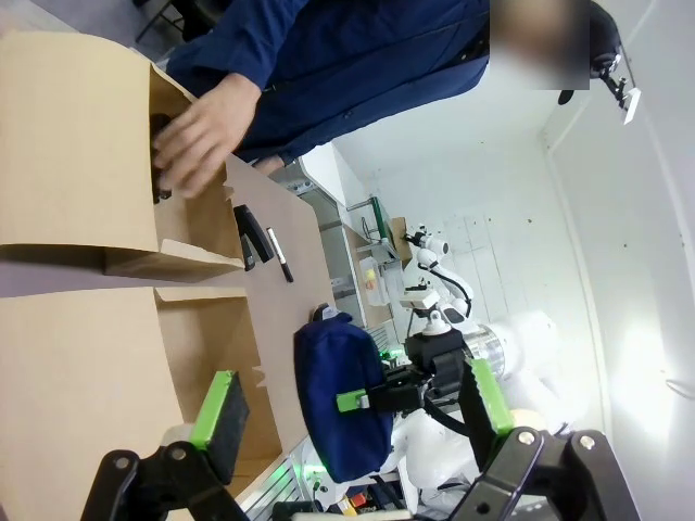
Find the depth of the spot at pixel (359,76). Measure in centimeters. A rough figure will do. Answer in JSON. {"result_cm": 68}
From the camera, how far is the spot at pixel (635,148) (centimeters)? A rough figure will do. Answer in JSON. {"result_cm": 214}
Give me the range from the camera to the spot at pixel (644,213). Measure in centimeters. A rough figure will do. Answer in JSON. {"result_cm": 220}
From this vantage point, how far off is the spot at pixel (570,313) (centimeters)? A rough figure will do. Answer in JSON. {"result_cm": 324}
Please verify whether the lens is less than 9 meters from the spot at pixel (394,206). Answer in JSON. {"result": true}
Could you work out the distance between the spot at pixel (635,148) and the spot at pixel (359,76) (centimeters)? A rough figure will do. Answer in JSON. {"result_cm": 251}
